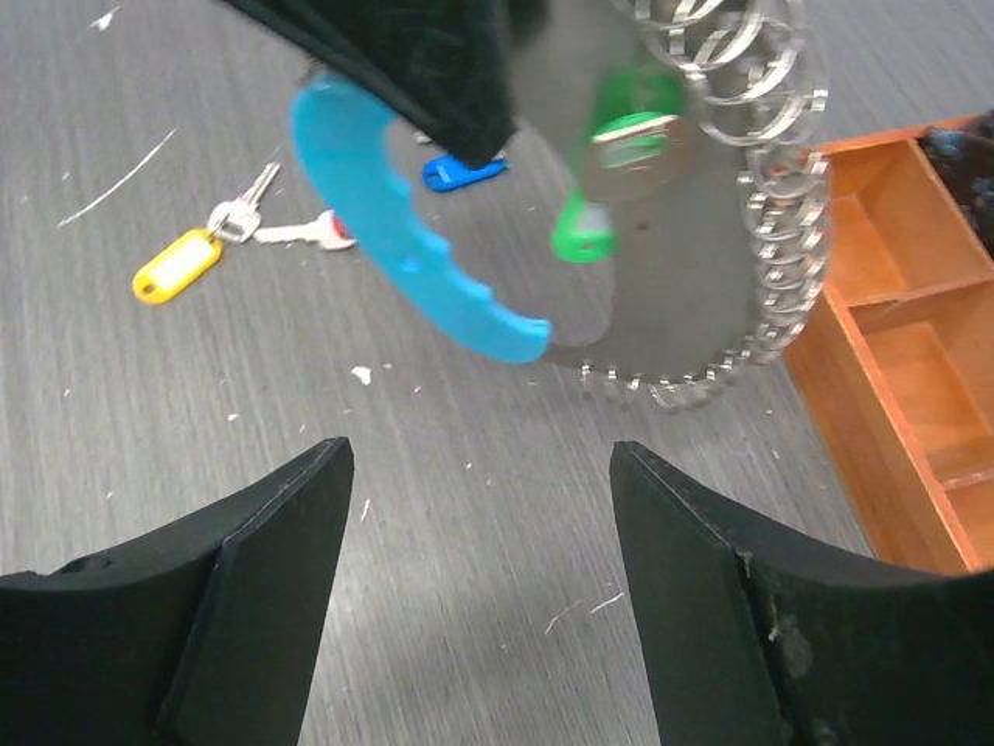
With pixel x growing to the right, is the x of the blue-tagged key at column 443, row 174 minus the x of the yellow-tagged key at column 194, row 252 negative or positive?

positive

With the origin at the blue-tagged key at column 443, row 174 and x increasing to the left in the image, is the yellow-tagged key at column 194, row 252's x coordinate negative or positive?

positive

